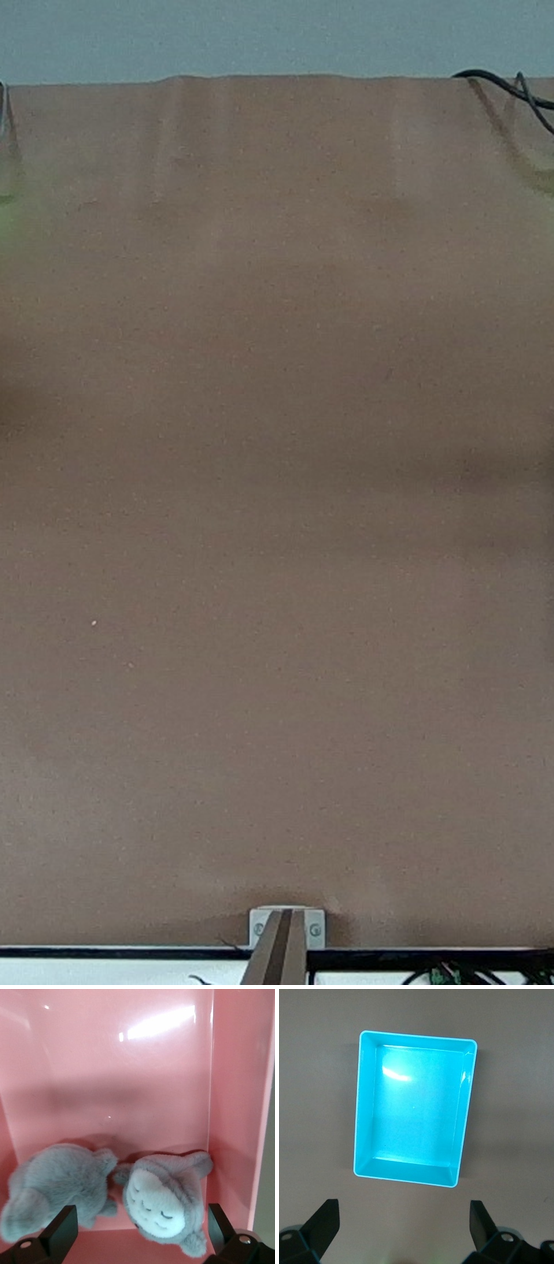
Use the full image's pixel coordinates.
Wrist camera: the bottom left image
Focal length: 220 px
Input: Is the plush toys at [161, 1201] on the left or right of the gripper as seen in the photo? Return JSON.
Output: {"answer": "right"}
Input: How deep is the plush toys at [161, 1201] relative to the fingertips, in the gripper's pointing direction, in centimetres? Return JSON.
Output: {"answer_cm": 3.0}
